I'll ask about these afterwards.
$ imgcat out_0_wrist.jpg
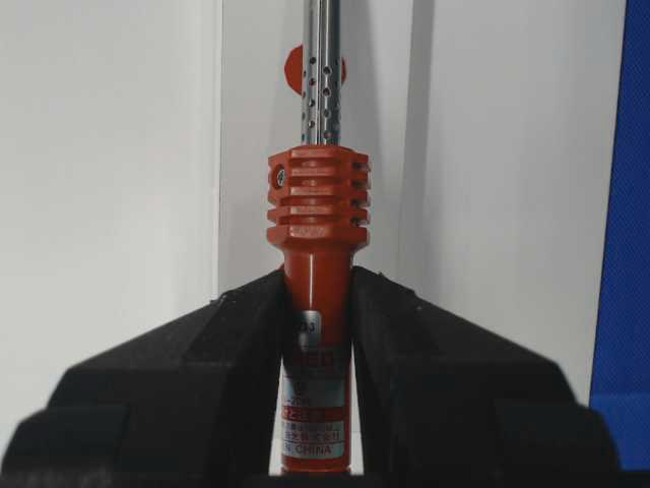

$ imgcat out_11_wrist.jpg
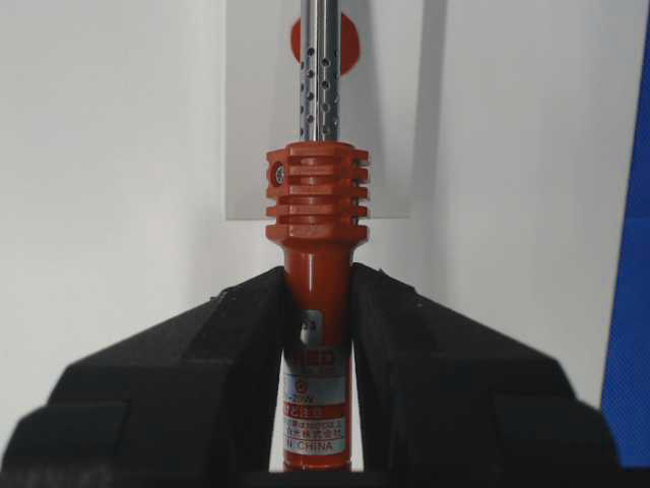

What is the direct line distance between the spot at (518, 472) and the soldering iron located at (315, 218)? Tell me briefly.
I'd say 3.4 inches.
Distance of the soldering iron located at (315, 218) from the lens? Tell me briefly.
The camera is 5.8 inches from the soldering iron located at (315, 218).
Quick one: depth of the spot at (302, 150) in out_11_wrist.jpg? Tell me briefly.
The depth is 5.9 inches.
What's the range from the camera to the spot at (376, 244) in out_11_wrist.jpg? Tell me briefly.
The spot at (376, 244) in out_11_wrist.jpg sits about 8.5 inches away.
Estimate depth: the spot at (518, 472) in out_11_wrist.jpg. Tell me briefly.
I'd say 2.7 inches.
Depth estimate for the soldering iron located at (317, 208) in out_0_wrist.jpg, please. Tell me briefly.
5.8 inches, roughly.
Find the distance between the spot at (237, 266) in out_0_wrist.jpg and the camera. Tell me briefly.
The spot at (237, 266) in out_0_wrist.jpg sits about 7.8 inches away.
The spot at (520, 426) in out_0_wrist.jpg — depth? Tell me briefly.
Depth: 2.9 inches.
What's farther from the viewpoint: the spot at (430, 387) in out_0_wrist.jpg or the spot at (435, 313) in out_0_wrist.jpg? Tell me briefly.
I'd go with the spot at (435, 313) in out_0_wrist.jpg.
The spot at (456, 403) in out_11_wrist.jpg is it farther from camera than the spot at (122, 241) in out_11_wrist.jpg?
no
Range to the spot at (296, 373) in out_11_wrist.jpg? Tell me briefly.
Somewhere near 5.9 inches.
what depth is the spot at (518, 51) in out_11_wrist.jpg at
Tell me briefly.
I'd estimate 8.3 inches.
